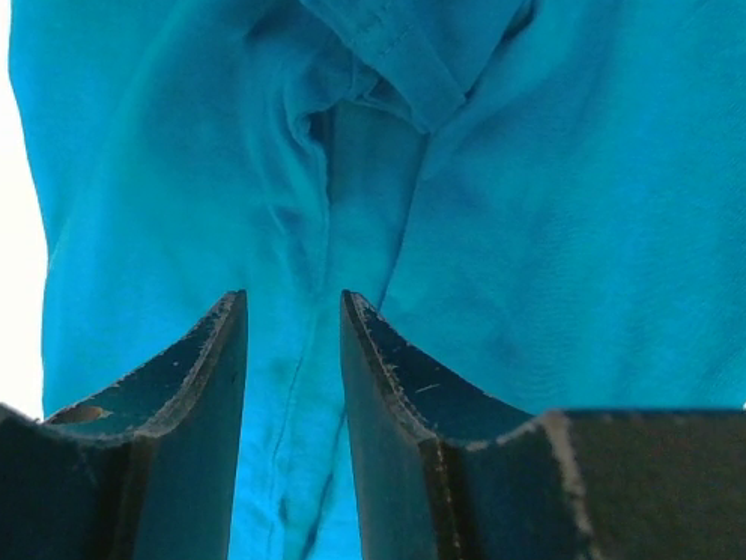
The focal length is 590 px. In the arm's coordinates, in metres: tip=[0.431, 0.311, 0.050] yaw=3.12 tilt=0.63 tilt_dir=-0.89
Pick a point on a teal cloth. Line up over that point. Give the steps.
Teal cloth: at (462, 98)
Where the gripper would land: (334, 257)
Offset right in the image ≈ 0.034 m
Offset up in the image ≈ 0.050 m
Image right, in the arm's axes = (cos(yaw), sin(yaw)) = (cos(3.12), sin(3.12)) = (-1.000, 0.022)
Image up, in the arm's axes = (-sin(yaw), cos(yaw)) = (-0.022, -1.000)
Move = offset right × image right + offset up × image up = 0.034 × (-1.000, 0.022) + 0.050 × (-0.022, -1.000) = (-0.035, -0.049) m
Target = tip + move = (0.431, 0.311) + (-0.035, -0.049) = (0.396, 0.262) m
Distance to move = √((-0.035)² + (-0.049)²) = 0.060 m
Lined up before the move (within 0.02 m)? 0.060 ≥ 0.02, so no
